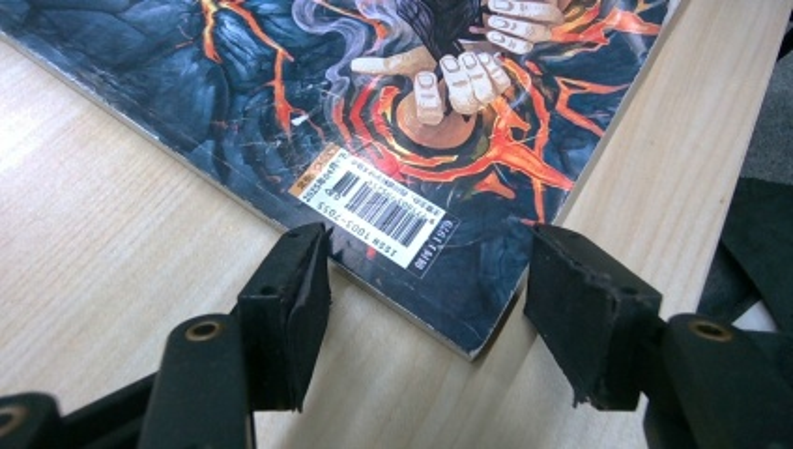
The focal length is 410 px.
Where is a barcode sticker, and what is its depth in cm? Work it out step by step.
Position in the image: (360, 199)
Endpoints: (309, 166), (440, 249)
Apparent size = sqrt((440 - 309)^2 + (249 - 166)^2) = 155 px
Real size: about 4.0 cm
Depth = focal length * real size / apparent size = 410 * 4.0 / 155 = 10.6 cm
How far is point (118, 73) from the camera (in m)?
0.13
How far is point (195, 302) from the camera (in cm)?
10.7
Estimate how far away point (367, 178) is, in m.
0.10
